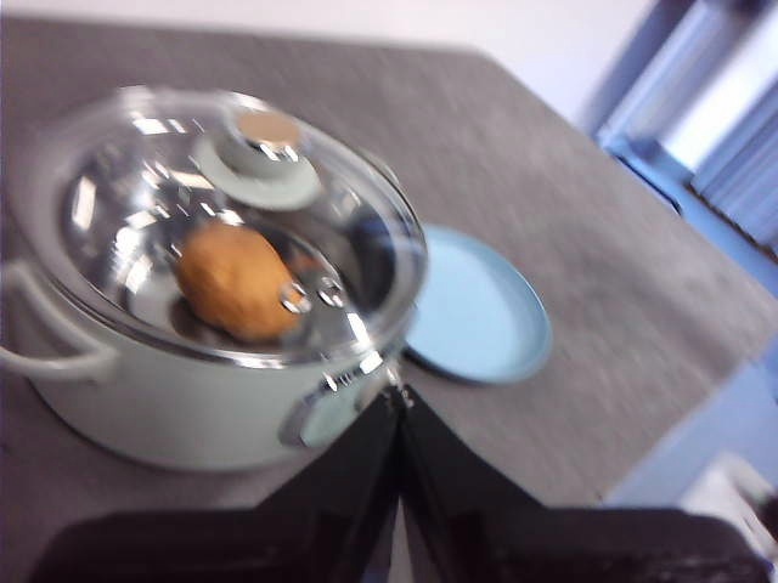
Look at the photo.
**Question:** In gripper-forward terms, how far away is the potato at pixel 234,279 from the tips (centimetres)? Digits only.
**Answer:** 21.0

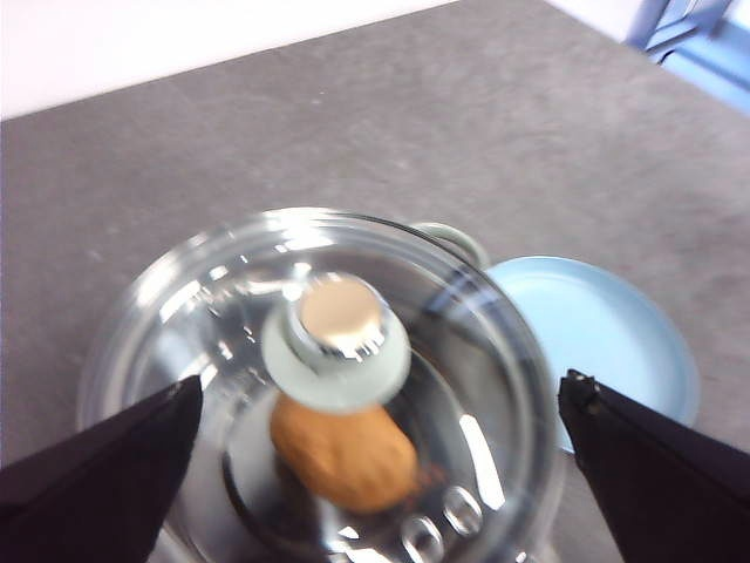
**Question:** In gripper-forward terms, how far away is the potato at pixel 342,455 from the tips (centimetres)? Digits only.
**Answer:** 12.8

